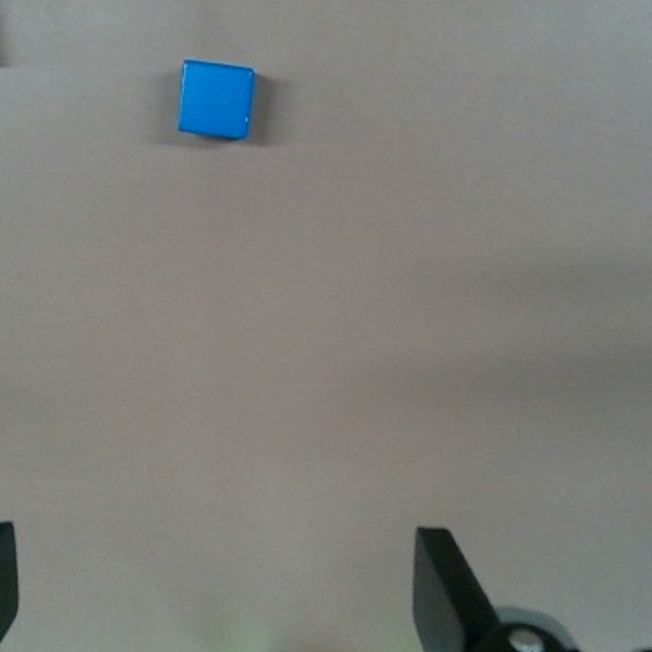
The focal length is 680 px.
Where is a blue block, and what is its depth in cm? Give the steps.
Pixel: (218, 92)
Endpoints: (211, 136), (219, 63)
Span in pixels = √((219 - 211)² + (136 - 63)²) = 73 px
True span ≈ 5.1 cm
Depth = focal length · true span / span in pixels = 680 · 5.1 / 73 = 47.5 cm
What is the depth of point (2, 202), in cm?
55.5
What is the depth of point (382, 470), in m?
0.605
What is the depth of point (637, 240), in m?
0.543
